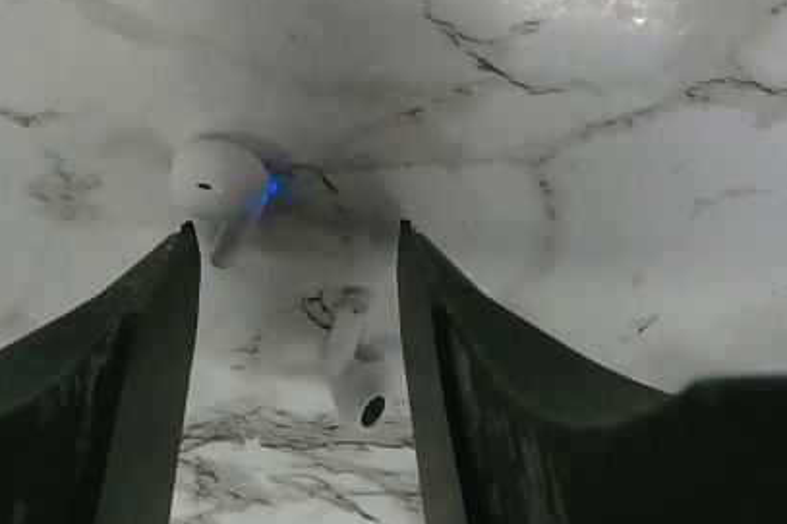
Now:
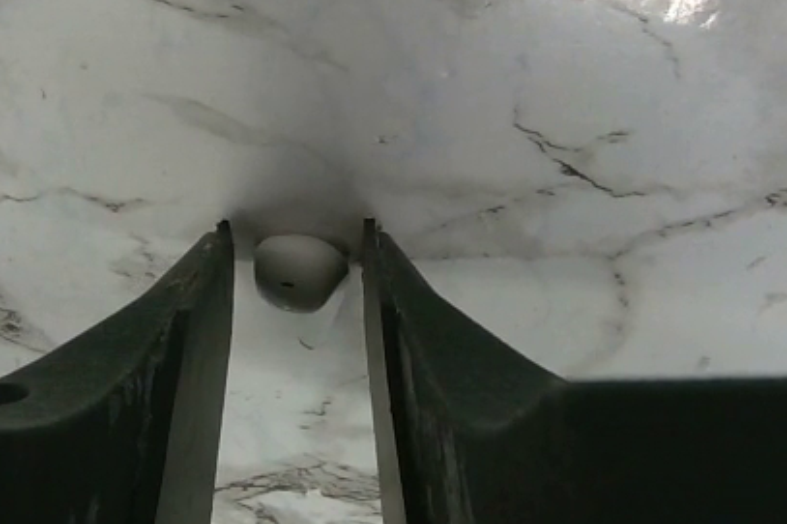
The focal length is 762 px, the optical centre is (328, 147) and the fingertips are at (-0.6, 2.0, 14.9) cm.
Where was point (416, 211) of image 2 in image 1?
[335, 116]
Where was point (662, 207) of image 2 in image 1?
[581, 105]
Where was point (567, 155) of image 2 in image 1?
[481, 48]
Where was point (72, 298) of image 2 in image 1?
out of view
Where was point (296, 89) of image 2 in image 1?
out of view
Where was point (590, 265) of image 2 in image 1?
[515, 173]
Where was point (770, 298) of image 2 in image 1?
[698, 205]
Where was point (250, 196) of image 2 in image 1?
[163, 103]
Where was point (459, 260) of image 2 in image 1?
[382, 171]
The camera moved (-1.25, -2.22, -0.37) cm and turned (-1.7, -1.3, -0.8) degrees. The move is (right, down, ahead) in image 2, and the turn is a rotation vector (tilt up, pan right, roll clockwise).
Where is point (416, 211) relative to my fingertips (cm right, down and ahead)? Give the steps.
Match in image 1: (335, 116)
Lens distortion: small
Corrected for the turn = (335, 116) rotated by (1.7, 1.3, 0.8) degrees = (353, 94)
Parallax in y = 94 − 211 = -117 px
Pixels from centre = 94 − 147 = -53 px
Depth = (focal length × move down − pixels from centre × move ahead) / parallax = (762 × (-2.22) − (-53) × (-0.37)) / (-117) = (-1691.64 − 19.61) / (-117) = -1711.25 / (-117) = 14.6 cm
Right of the camera = (x − centre x) × depth / focal length = (416 − 328) × 14.6 / 762 = 1.7 cm
Down from the camera = (y − centre y) × depth / focal length = (211 − 147) × 14.6 / 762 = 1.2 cm
From the fingertips = (right, down, depth) − fingertips = (1.7, 1.2, 14.6) − (-0.6, 2.0, 14.9) = (2.3, -0.8, -0.3) cm
Between the fingers? maybe
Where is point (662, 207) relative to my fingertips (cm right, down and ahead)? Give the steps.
Match in image 1: (581, 105)
Lens distortion: small
Corrected for the turn = (581, 105) rotated by (1.7, 1.3, 0.8) degrees = (602, 86)
Parallax in y = 86 − 207 = -121 px
Pixels from centre = 86 − 147 = -61 px
Depth = (focal length × move down − pixels from centre × move ahead) / parallax = (762 × (-2.22) − (-61) × (-0.37)) / (-121) = (-1691.64 − 22.57) / (-121) = -1714.21 / (-121) = 14.2 cm
Right of the camera = (x − centre x) × depth / focal length = (662 − 328) × 14.2 / 762 = 6.2 cm
Down from the camera = (y − centre y) × depth / focal length = (207 − 147) × 14.2 / 762 = 1.1 cm
From the fingertips = (right, down, depth) − fingertips = (6.2, 1.1, 14.2) − (-0.6, 2.0, 14.9) = (6.8, -0.9, -0.7) cm
Between the fingers? no
